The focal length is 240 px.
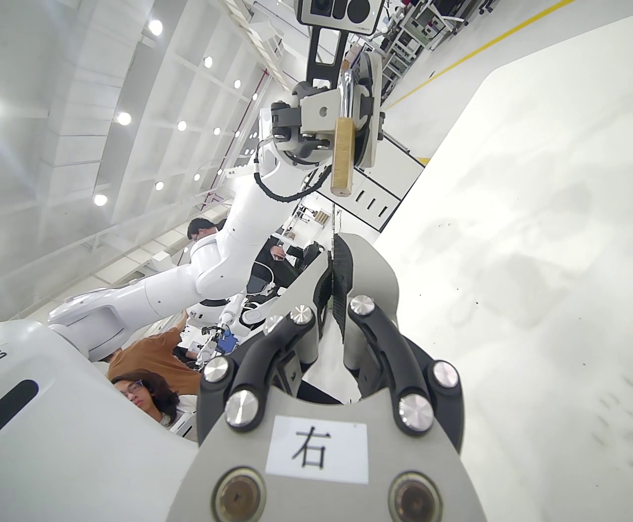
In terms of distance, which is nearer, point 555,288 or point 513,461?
point 513,461

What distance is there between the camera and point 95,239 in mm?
3923

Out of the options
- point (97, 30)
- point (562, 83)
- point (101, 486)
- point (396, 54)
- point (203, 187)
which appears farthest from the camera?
point (203, 187)

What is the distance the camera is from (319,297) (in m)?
0.099

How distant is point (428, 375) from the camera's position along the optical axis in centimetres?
6.9

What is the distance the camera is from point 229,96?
5571 millimetres

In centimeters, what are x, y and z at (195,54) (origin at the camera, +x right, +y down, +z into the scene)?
(-220.1, -348.0, 391.9)

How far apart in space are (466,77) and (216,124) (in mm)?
5383

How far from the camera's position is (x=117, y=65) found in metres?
2.806

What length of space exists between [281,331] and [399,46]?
21.702 feet

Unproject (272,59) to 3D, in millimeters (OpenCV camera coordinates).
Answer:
(-991, -4072, 4826)

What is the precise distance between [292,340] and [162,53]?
4984mm

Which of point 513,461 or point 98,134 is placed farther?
point 98,134

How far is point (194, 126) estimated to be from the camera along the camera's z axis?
500.6 centimetres

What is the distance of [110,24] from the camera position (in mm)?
2427

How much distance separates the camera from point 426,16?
377.6cm

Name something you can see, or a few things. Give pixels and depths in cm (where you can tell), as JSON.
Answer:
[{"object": "key", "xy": [332, 227]}, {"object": "lock", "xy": [343, 157], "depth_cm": 11.8}]

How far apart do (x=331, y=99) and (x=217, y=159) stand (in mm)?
7236
